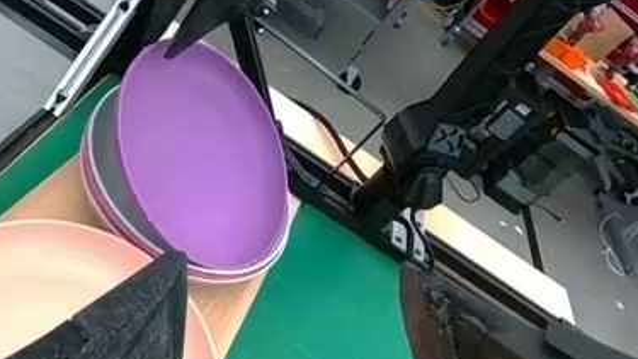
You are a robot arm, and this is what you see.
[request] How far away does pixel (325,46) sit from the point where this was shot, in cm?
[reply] ~291.6 cm.
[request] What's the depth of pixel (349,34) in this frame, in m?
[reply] ~3.180 m.
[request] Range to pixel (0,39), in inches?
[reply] ~63.5 in.
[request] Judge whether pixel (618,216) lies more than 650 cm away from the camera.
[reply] No.
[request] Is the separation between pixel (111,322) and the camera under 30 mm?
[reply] No.
